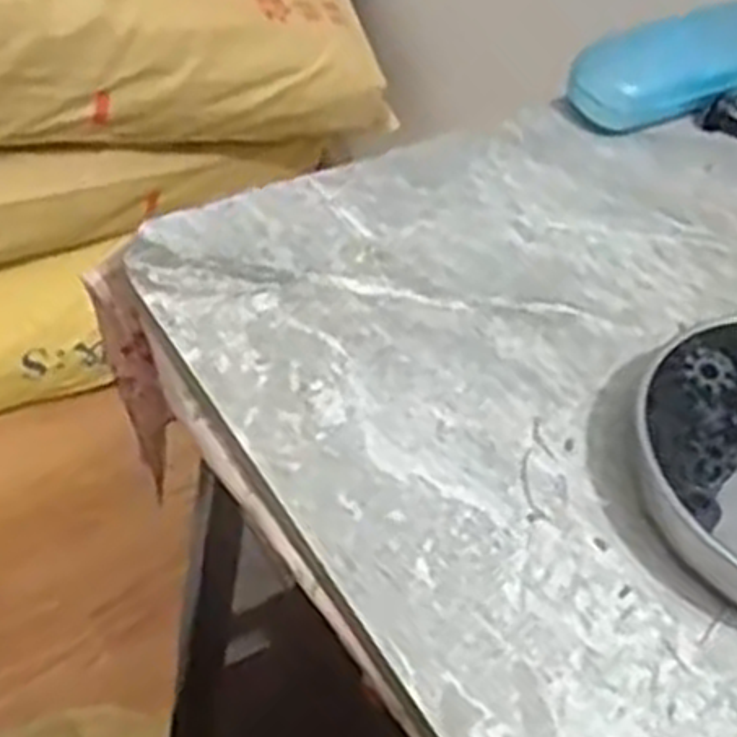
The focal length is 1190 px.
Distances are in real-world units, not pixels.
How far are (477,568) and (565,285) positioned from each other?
0.16m

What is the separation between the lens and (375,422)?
1.527ft

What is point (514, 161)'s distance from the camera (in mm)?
595

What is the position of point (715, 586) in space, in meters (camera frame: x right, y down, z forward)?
(0.123, 0.077, 0.442)

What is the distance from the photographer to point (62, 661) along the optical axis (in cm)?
123.8

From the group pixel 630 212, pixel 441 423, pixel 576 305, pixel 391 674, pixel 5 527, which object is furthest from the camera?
pixel 5 527

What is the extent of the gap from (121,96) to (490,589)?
0.91m

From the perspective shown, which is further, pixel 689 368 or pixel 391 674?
pixel 689 368

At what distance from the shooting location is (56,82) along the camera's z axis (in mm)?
1159

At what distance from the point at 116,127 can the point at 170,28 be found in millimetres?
116

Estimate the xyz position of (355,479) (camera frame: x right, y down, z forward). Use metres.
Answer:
(-0.005, 0.041, 0.448)

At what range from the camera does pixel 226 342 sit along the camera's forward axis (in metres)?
0.48

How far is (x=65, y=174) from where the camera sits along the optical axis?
1.23 meters

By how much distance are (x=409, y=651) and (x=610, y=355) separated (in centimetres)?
17.0

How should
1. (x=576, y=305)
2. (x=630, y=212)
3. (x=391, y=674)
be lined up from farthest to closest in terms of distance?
(x=630, y=212) → (x=576, y=305) → (x=391, y=674)

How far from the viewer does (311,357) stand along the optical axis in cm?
48.5

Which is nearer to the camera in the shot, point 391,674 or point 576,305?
point 391,674

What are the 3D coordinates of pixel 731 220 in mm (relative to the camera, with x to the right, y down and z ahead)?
(176, -72, 597)

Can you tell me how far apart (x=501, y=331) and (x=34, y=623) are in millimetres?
911

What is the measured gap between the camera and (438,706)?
1.293 ft

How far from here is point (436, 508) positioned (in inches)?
17.56

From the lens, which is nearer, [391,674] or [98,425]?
[391,674]
